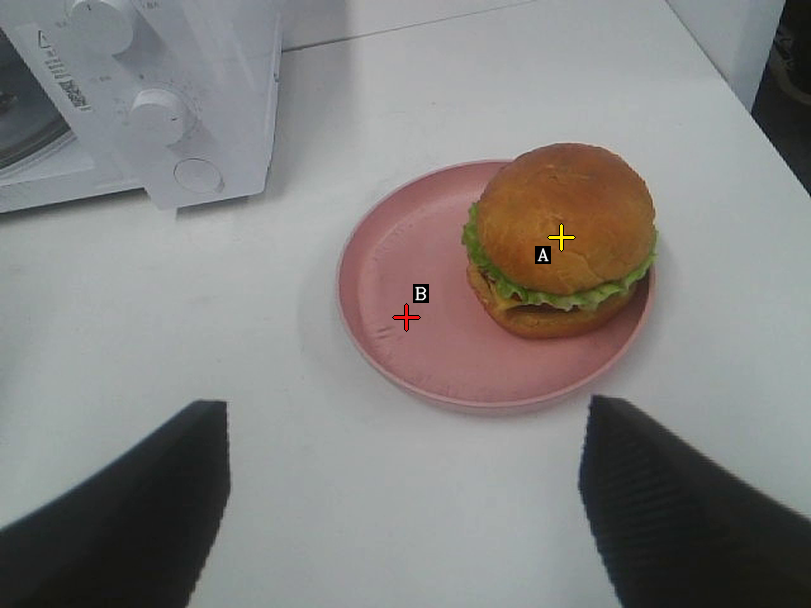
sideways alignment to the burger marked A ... 0.091 metres to the right.
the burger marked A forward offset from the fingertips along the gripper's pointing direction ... 0.232 metres.
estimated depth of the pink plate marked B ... 0.431 metres.
